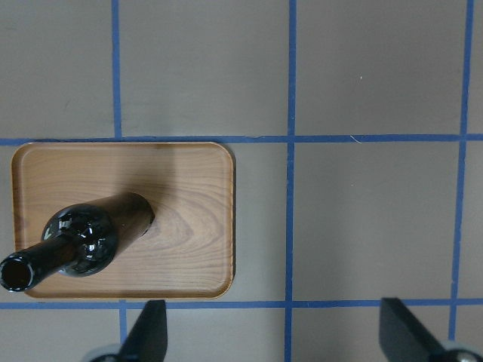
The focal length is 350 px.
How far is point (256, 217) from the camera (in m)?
0.502
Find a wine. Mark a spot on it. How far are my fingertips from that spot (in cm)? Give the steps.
Where the fingertips would meet: at (270, 307), depth ≈ 16.0 cm
Wine: at (79, 239), depth ≈ 32.2 cm
Ahead = object depth - fingertip depth = 32.2 - 16.0 = 16.2 cm
Right of the fingertips ≈ -16.3 cm
Down from the fingertips ≈ -0.5 cm
Distance = √(ahead² + right² + down²) = √(16.2² + (-16.3)² + (-0.5)²) = 23.0 cm
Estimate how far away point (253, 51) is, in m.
0.483
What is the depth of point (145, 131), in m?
0.493
